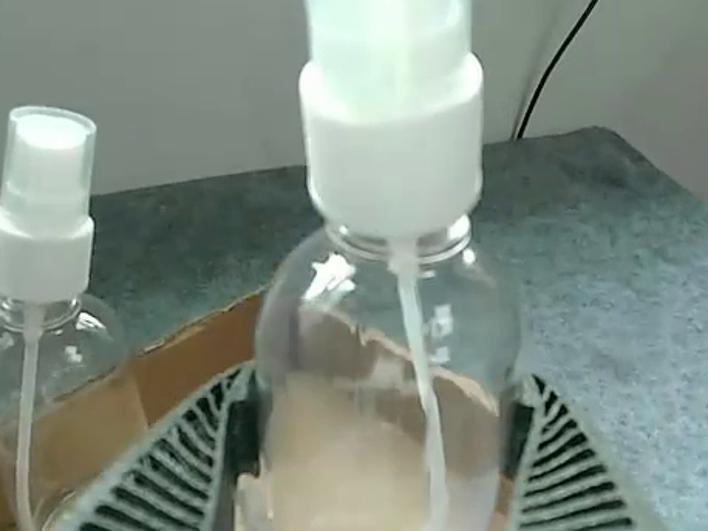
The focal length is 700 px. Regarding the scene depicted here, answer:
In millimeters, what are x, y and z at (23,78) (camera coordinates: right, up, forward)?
(-169, 96, 359)

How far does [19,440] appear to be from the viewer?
17.9cm

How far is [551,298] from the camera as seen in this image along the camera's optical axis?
364mm

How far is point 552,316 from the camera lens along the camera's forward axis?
1.149 feet

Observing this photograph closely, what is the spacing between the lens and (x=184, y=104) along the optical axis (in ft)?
1.318

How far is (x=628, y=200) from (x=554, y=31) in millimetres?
128

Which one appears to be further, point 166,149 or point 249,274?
point 166,149

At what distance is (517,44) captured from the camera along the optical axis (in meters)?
0.472

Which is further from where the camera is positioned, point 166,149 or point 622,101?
point 622,101

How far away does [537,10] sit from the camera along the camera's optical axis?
0.462 meters

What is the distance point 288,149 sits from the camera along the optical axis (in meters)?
0.447

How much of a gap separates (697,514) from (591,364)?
80mm

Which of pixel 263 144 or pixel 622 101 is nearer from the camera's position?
pixel 263 144

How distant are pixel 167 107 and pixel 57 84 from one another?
0.058 metres

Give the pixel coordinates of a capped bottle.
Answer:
(387, 344)

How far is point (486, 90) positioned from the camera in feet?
1.589

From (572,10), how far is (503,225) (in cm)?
17.2

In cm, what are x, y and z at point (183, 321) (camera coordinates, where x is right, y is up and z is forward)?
(-8.0, -2.6, 32.7)
